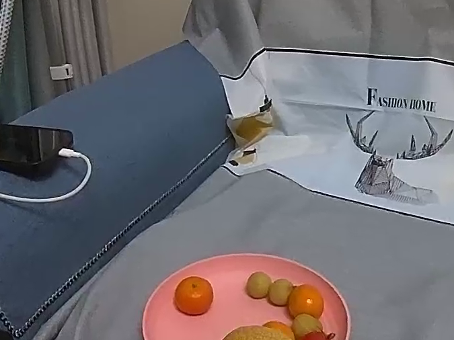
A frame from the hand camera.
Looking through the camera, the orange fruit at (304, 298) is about 498mm away.
